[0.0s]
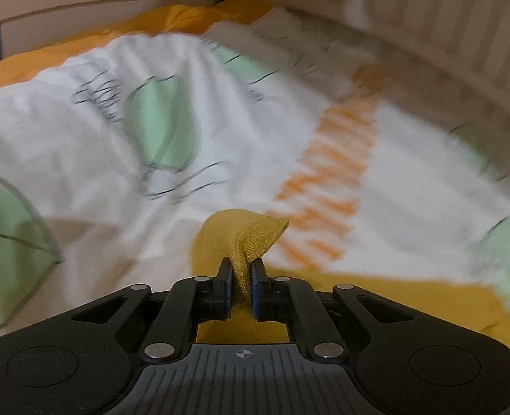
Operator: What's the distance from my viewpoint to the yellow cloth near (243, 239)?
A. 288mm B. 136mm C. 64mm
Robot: B
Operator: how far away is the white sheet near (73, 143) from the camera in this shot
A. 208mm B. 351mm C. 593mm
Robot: A
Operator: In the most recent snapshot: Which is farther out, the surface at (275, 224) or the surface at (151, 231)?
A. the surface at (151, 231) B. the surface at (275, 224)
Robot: A
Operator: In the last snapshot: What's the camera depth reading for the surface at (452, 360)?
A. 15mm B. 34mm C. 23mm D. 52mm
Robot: D
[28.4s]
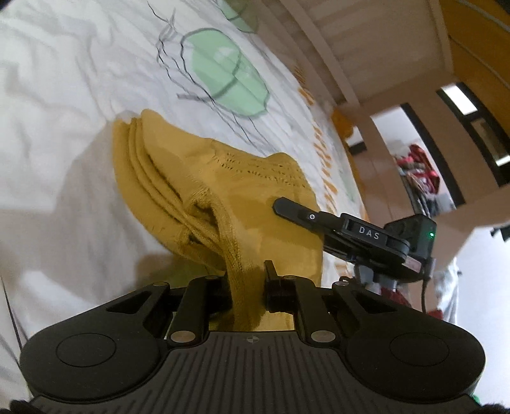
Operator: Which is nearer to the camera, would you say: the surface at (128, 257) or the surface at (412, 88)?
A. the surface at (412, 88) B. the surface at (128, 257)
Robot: B
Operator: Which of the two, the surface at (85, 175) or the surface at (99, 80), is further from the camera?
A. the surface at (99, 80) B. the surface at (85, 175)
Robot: A
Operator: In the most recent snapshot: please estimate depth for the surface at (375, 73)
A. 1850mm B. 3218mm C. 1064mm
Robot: C
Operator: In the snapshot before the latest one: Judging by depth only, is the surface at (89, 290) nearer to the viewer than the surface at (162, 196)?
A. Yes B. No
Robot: A
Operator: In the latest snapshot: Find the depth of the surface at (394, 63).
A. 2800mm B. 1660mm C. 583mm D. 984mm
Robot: D
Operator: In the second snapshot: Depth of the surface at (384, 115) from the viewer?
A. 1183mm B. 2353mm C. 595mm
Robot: A
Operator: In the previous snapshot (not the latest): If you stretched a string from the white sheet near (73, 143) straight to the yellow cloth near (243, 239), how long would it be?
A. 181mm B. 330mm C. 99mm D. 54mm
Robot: A
